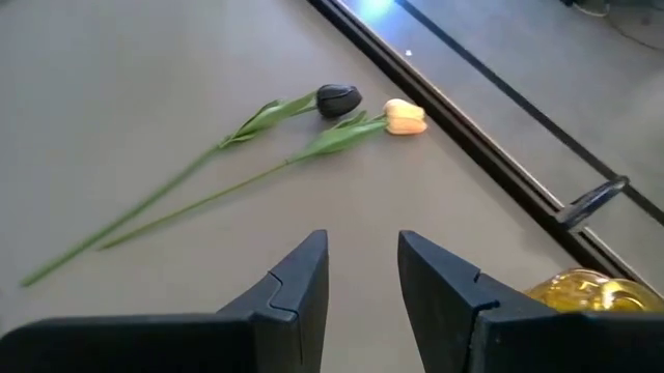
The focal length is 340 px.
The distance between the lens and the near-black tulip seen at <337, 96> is 341 mm.
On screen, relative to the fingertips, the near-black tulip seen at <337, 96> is higher.
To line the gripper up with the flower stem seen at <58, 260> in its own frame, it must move 87 mm down.
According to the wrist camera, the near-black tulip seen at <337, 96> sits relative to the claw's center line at 21 mm up.
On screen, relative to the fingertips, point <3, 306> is lower.
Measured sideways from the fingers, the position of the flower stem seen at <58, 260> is 225 mm to the left.
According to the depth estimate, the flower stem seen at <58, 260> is 256 mm from the camera.
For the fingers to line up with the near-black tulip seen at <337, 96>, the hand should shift 12 mm to the left.
